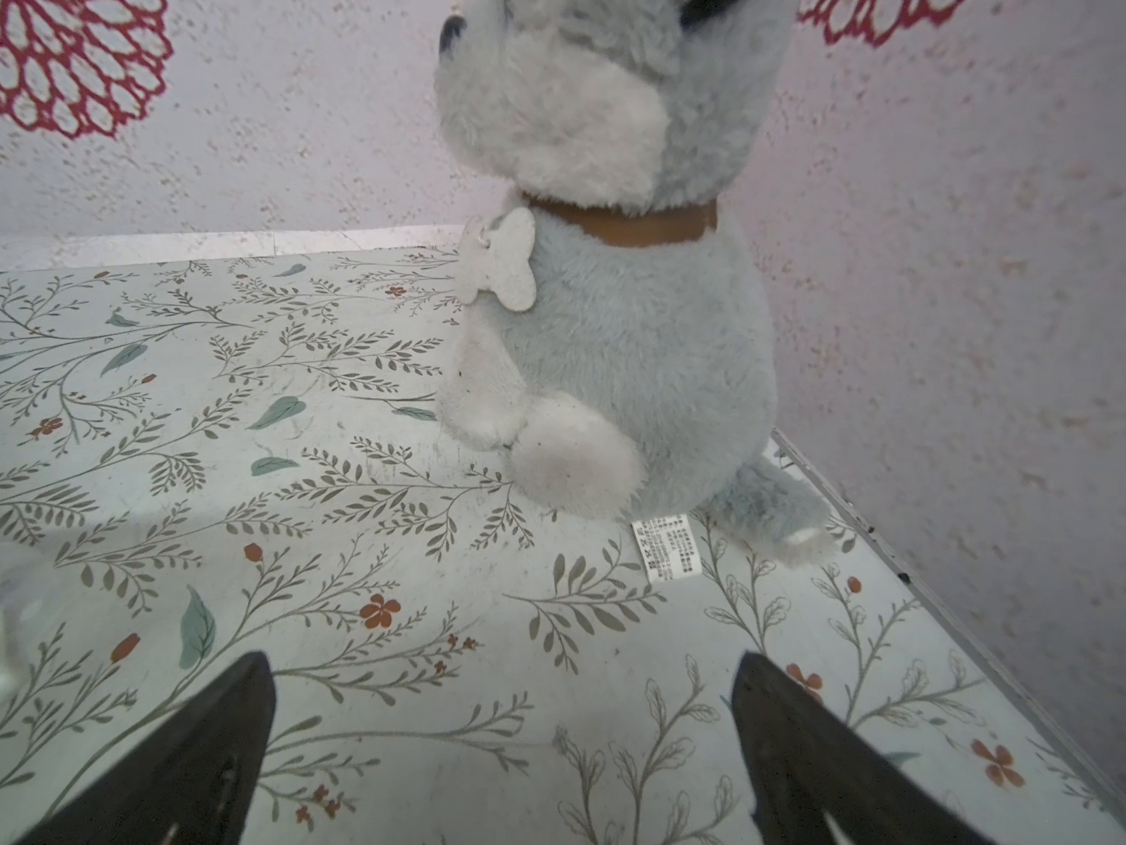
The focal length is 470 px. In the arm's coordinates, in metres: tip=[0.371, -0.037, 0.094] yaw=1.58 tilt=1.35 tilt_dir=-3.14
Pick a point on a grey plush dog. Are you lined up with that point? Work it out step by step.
Grey plush dog: at (625, 293)
Spot straight below the gripper: (498, 807)
Gap right in the picture ~ 0.041 m
Gap up in the picture ~ 0.114 m
Picture right, in the arm's axes = (cos(yaw), sin(yaw)) = (cos(1.58), sin(1.58)) = (-0.009, 1.000)
Picture up, in the arm's axes = (-sin(yaw), cos(yaw)) = (-1.000, -0.009)
Move = gap right * picture right + gap up * picture up = 0.041 * (-0.009, 1.000) + 0.114 * (-1.000, -0.009) = (-0.114, 0.040) m
Target = tip + move = (0.371, -0.037) + (-0.114, 0.040) = (0.257, 0.003) m
Length of the move = sqrt((-0.114)**2 + 0.040**2) = 0.121 m
Lined up (within 0.02 m)? 0.121 >= 0.02, so no
